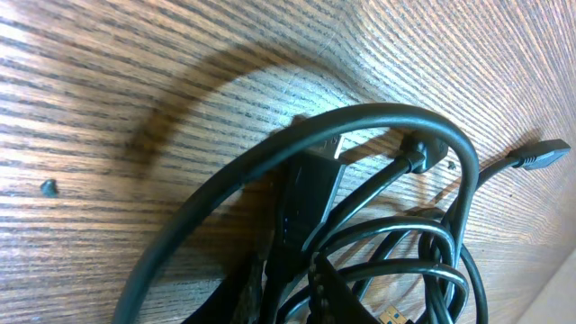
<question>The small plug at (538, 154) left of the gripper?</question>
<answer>No.</answer>
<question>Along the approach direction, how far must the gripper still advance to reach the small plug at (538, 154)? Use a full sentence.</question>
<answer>Counting only the direction the gripper points, the small plug at (538, 154) is ahead of the jaw tips by 9.0 cm.</answer>
